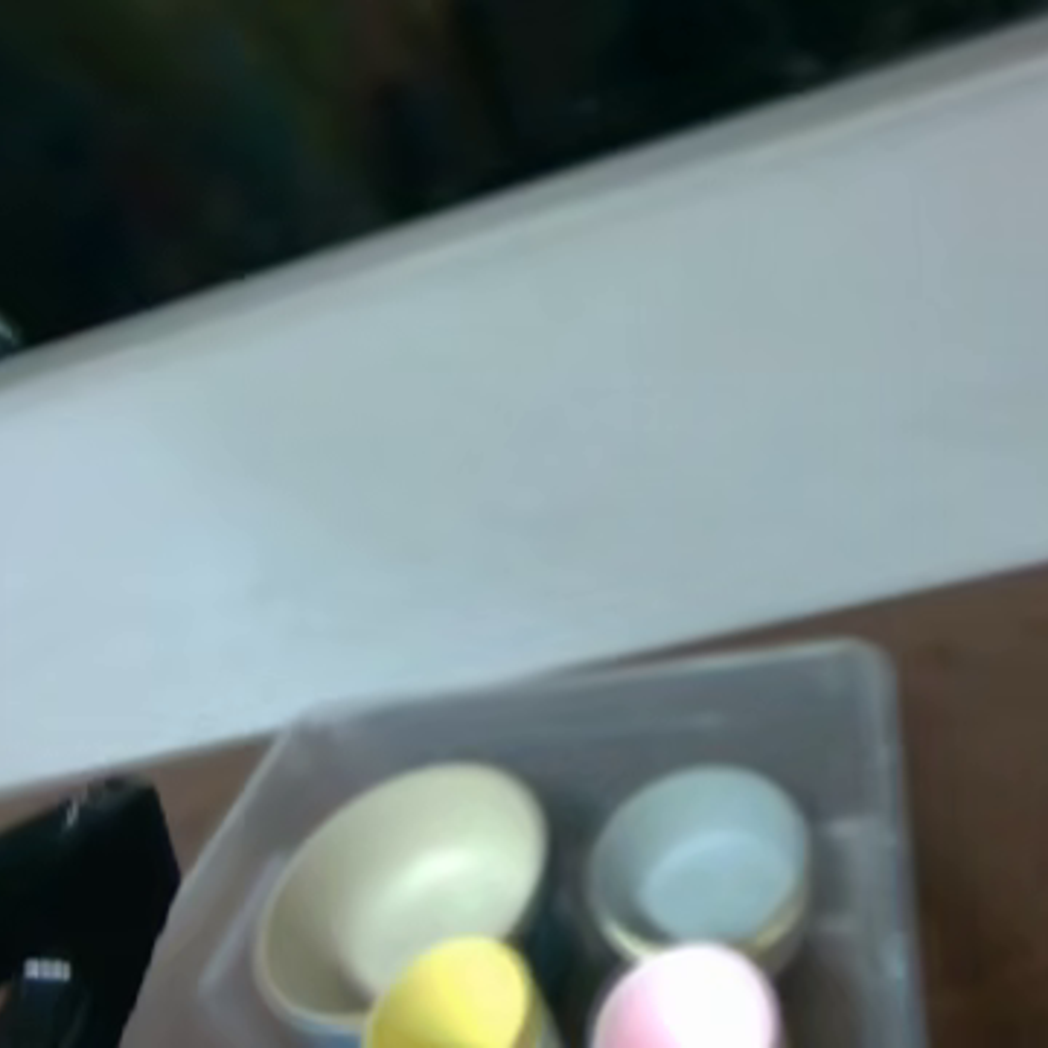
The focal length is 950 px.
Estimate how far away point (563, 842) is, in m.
0.61
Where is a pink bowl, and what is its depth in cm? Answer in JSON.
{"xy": [691, 1002], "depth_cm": 39.9}
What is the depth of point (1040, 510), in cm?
68.9
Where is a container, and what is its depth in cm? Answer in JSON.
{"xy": [781, 711], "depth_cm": 54.1}
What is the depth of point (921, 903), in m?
0.52
